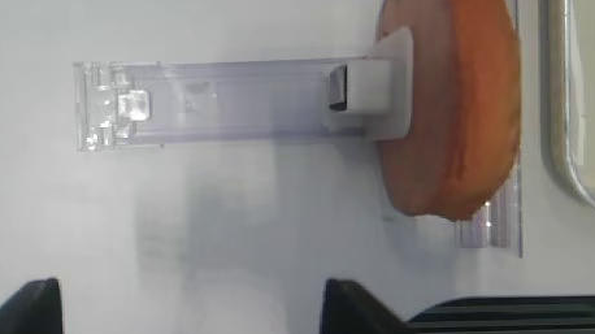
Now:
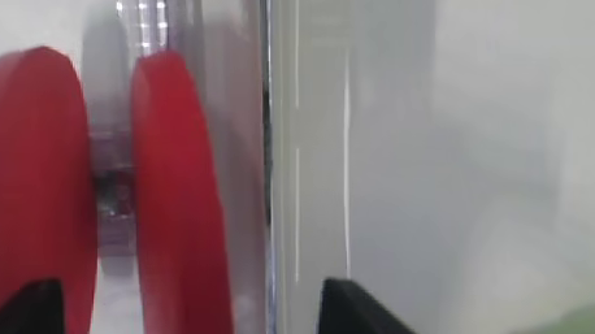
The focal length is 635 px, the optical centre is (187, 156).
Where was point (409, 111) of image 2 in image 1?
out of view
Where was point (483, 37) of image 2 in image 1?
out of view
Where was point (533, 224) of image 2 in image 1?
out of view
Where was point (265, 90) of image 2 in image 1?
out of view
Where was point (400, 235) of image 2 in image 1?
out of view
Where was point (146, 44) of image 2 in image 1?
out of view
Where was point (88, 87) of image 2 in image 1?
out of view
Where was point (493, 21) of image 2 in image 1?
out of view
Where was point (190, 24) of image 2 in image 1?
out of view
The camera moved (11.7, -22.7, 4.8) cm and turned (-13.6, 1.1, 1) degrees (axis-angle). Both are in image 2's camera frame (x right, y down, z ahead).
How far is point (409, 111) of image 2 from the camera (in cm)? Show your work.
Match in image 1: out of view, so can't triangulate
Depth by eye ≈ 17.5 cm
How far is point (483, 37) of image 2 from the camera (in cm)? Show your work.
Match in image 1: out of view, so can't triangulate
Depth by eye ≈ 16.9 cm
